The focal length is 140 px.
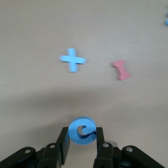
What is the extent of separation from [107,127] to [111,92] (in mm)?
58

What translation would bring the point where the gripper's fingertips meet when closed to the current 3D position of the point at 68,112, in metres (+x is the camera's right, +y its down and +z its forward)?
(-0.023, -0.014, 0.057)

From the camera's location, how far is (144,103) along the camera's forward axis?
0.705 ft

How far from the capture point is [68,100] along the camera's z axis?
0.722 feet

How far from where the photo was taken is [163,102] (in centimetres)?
21.4

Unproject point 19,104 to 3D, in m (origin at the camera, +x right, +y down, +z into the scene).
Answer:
(-0.104, 0.034, 0.224)

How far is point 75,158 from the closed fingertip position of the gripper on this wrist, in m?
0.089

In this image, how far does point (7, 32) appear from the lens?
21.7cm

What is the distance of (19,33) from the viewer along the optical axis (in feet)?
0.709

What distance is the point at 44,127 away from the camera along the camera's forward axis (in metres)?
0.224

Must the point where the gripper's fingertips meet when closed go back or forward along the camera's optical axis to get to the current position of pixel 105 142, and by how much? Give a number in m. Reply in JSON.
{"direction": "back", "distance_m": 0.046}

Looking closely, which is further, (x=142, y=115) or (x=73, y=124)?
(x=142, y=115)

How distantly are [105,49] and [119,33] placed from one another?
0.033 metres

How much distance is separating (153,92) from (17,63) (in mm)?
222

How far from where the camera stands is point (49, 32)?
214mm

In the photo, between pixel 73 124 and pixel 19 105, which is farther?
pixel 19 105

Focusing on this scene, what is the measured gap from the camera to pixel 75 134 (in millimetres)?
149

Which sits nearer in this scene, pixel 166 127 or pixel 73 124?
pixel 73 124

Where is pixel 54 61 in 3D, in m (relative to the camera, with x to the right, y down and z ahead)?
(-0.046, -0.036, 0.217)

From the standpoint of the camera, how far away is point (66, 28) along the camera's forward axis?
0.213 m

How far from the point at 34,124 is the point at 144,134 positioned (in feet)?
0.600

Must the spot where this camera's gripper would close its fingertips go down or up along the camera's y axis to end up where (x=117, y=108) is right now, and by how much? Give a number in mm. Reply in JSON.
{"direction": "up", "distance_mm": 21}

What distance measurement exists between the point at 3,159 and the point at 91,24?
262 mm

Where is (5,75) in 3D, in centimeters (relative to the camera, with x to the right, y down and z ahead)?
(-12.5, -1.3, 22.1)

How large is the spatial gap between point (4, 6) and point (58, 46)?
0.103 metres
